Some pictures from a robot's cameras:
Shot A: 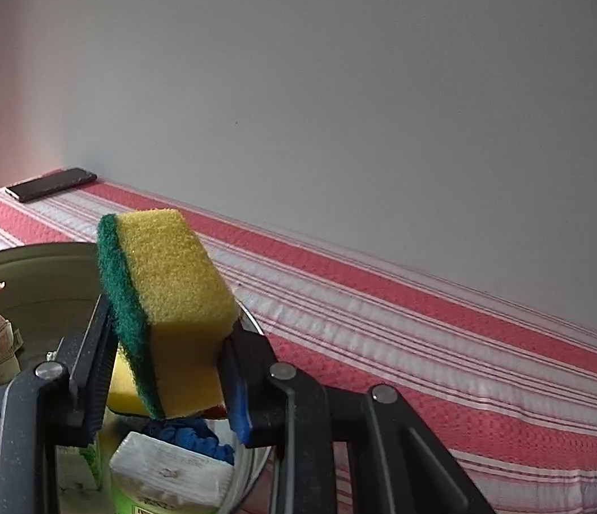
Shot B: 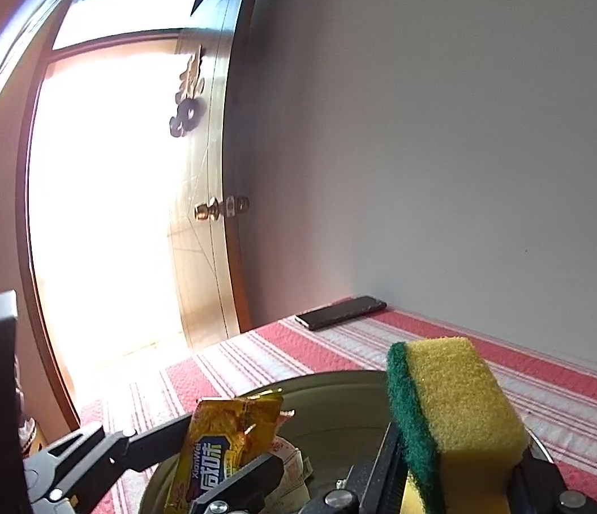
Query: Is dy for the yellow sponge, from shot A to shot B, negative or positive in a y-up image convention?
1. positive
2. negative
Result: 2.
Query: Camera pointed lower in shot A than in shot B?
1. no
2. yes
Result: 2.
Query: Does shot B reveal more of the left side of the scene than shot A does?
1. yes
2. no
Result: 1.
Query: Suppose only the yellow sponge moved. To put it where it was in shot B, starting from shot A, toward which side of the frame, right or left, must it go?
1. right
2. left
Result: 1.
